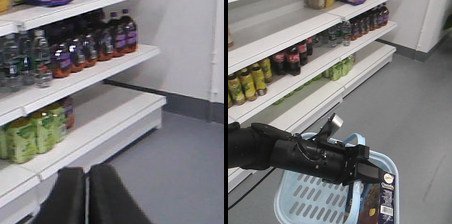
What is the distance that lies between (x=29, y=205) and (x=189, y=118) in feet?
3.624

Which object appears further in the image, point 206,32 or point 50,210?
point 206,32

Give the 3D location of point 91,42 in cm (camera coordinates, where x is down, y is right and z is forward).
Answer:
(-29.4, -8.5, 193.4)

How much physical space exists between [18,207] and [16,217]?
0.113 feet

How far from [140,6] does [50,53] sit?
832mm

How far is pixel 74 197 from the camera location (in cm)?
9.9

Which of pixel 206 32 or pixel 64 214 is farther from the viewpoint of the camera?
pixel 206 32

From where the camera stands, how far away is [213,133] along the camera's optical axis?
2290mm

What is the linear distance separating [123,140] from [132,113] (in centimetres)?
13.1

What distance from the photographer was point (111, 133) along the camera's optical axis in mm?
1981

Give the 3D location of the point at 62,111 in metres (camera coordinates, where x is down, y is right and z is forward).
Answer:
(-0.001, -0.197, 1.844)

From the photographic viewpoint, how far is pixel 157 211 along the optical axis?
172.1cm

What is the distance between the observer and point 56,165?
5.663 ft

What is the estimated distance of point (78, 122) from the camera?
204.5cm

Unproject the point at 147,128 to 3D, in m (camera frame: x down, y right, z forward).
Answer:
(0.079, 0.172, 2.263)

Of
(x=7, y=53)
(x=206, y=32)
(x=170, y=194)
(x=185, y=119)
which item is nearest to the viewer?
(x=7, y=53)

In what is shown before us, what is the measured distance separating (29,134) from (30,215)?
0.290 metres

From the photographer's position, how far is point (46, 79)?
69.11 inches

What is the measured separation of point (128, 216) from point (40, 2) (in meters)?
1.708

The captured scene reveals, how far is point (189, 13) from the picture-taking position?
229.1cm

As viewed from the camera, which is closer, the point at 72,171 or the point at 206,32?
the point at 72,171

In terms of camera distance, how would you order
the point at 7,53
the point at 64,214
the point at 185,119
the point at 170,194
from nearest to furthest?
the point at 64,214
the point at 7,53
the point at 170,194
the point at 185,119

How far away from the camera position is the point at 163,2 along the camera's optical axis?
2.348m
